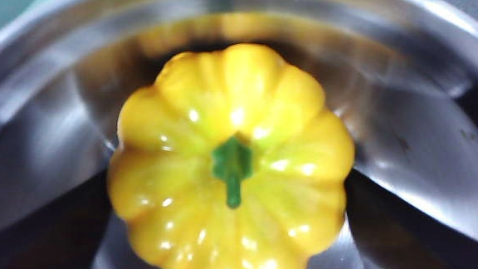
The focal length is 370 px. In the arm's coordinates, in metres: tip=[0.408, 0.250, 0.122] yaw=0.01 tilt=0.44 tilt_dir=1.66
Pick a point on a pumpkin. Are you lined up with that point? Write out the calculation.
Pumpkin: pixel (231, 165)
Going straight down, the gripper lands at: (230, 180)
Offset right in the image ≈ 0.000 m
Offset up in the image ≈ 0.008 m
Image right, in the arm's axes = (cos(yaw), sin(yaw)) = (cos(0.01), sin(0.01)) = (1.000, 0.010)
Image up, in the arm's axes = (-sin(yaw), cos(yaw)) = (-0.010, 1.000)
Move = offset right × image right + offset up × image up = 0.000 × (1.000, 0.010) + 0.008 × (-0.010, 1.000) = (0.000, 0.008) m
Goal = tip + move = (0.408, 0.250) + (0.000, 0.008) = (0.408, 0.258) m
Distance to move = √(0.000² + 0.008²) = 0.008 m
Lined up (within 0.02 m)? 0.008 < 0.02, so yes
